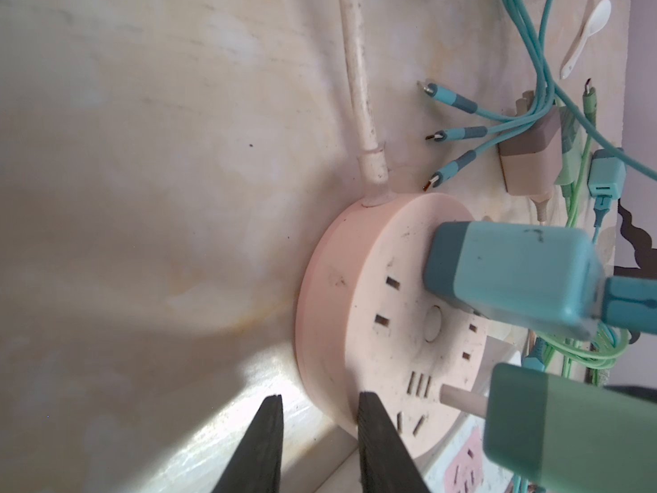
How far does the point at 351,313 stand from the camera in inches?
3.75

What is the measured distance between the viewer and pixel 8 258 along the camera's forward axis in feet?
0.21

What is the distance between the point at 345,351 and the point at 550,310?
0.194 ft

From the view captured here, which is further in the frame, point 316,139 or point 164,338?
point 316,139

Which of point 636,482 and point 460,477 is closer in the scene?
point 636,482

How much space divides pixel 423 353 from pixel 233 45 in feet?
0.40

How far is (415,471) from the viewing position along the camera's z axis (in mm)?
65

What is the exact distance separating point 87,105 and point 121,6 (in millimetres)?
25

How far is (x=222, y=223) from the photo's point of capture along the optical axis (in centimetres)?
9.4

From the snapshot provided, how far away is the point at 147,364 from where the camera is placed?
85 millimetres

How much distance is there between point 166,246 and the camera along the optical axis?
0.09 metres

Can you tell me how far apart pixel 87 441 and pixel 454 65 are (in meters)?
0.22

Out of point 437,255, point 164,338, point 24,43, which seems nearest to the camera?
point 24,43

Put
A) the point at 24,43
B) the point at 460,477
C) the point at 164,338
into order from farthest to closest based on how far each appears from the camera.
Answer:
the point at 460,477
the point at 164,338
the point at 24,43

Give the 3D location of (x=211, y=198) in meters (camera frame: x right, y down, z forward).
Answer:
(-0.036, -0.014, 0.091)

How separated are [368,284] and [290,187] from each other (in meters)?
0.04

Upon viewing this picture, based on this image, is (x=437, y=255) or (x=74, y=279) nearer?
(x=74, y=279)

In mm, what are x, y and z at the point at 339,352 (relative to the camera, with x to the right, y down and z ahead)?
(3, 31, 96)

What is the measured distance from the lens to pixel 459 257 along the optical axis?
4.18 inches

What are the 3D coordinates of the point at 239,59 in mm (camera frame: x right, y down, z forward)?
(-28, -55, 92)

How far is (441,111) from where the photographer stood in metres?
0.17

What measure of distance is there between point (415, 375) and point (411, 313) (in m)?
0.02

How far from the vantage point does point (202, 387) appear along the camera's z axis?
0.314ft
